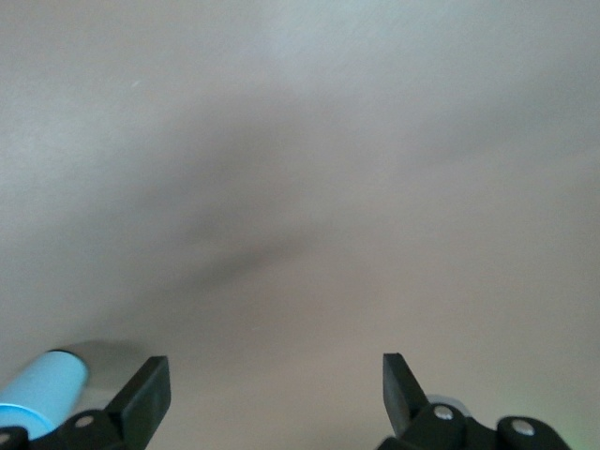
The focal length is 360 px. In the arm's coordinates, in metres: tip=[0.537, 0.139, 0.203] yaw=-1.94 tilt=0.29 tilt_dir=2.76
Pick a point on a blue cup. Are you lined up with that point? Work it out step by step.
Blue cup: pixel (40, 397)
Spot straight below the gripper: (289, 203)
Gap right in the picture ≈ -0.246 m
Gap up in the picture ≈ -0.173 m
Picture right, in the arm's axes = (cos(yaw), sin(yaw)) = (cos(-1.94), sin(-1.94)) = (-0.361, -0.933)
Picture up, in the arm's axes = (-sin(yaw), cos(yaw)) = (0.933, -0.361)
Move = gap right × picture right + gap up × picture up = -0.246 × (-0.361, -0.933) + (-0.173) × (0.933, -0.361) = (-0.073, 0.292) m
Target = tip + move = (0.537, 0.139) + (-0.073, 0.292) = (0.464, 0.431) m
Length of the move = √((-0.073)² + 0.292²) = 0.301 m
Lined up (within 0.02 m)? 0.301 ≥ 0.02, so no
